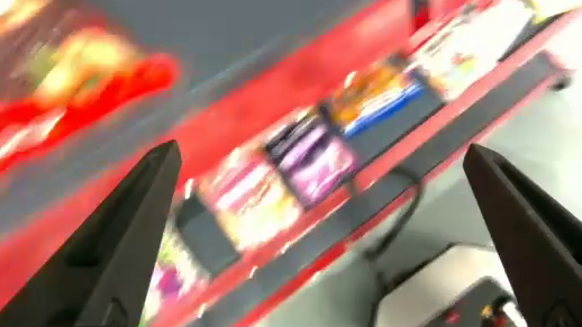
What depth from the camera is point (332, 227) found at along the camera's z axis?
3.282ft

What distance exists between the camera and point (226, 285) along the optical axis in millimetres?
596

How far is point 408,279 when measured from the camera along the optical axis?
2.764 feet

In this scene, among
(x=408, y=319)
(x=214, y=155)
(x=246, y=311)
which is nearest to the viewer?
(x=214, y=155)

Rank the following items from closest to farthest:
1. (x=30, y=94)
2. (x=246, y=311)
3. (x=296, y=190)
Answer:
(x=30, y=94)
(x=296, y=190)
(x=246, y=311)

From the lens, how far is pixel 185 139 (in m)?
0.214

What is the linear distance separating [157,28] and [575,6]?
0.838 meters

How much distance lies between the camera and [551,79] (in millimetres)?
1164

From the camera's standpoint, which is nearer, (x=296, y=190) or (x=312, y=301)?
(x=296, y=190)

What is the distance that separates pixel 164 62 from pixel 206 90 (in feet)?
0.101

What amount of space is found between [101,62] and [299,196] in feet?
1.469

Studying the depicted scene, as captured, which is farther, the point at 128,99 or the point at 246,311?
the point at 246,311

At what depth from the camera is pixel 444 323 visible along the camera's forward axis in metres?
0.795

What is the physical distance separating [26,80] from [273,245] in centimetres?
46.7

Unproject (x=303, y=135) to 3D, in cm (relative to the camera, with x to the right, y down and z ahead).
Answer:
(2.3, -4.8, 64.4)

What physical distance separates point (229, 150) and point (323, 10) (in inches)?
4.09

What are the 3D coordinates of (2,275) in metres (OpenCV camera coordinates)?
(-0.155, 0.061, 0.200)

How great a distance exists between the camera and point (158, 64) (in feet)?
0.710

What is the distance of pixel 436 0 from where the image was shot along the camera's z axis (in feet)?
0.850

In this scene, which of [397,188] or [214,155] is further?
[397,188]

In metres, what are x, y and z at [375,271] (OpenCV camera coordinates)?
(0.241, 0.307, 1.041)

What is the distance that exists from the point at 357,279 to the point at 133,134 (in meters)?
0.937

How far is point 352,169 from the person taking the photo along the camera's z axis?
0.627 metres
